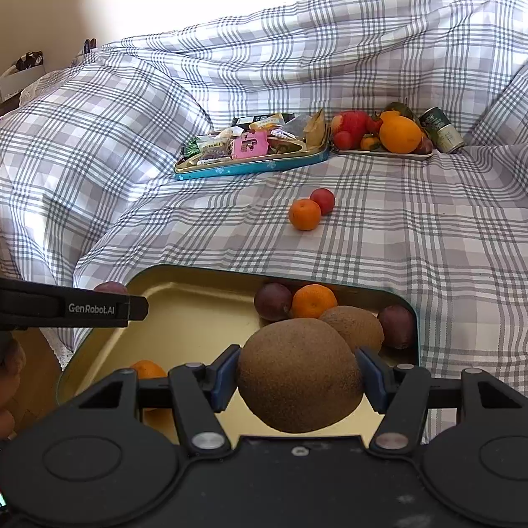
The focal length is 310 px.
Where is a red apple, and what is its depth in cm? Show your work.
Position in the image: (325, 199)
Opposite edges: (316, 189), (332, 209)
Span in pixels = sqrt((332 - 316)^2 + (209 - 189)^2) = 26 px
Actual span: about 3.4 cm
Distance from the camera = focal length * actual span / span in pixels = 310 * 3.4 / 26 = 40.5 cm
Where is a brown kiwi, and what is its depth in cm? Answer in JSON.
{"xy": [299, 379], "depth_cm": 10.7}
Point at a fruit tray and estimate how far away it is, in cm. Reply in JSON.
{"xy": [202, 311], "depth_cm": 32.9}
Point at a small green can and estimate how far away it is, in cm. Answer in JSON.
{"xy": [435, 122], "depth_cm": 52.7}
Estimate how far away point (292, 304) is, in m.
0.301
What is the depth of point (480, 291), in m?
0.280
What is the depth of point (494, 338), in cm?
25.3
